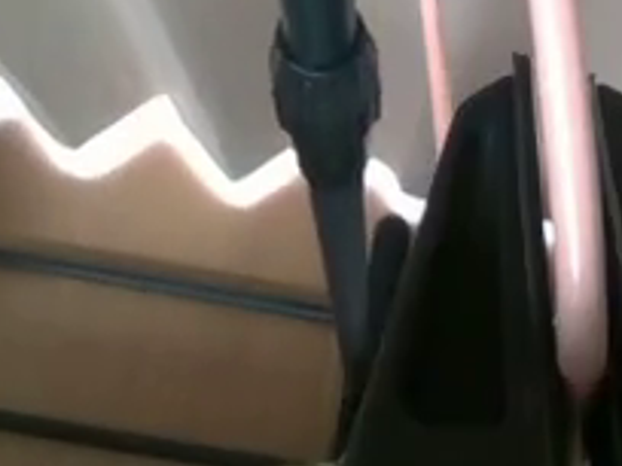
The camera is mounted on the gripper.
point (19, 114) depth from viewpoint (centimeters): 110
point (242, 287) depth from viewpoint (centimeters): 105
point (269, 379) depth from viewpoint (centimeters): 103
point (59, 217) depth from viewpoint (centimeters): 107
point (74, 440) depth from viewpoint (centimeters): 103
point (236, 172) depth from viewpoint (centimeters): 107
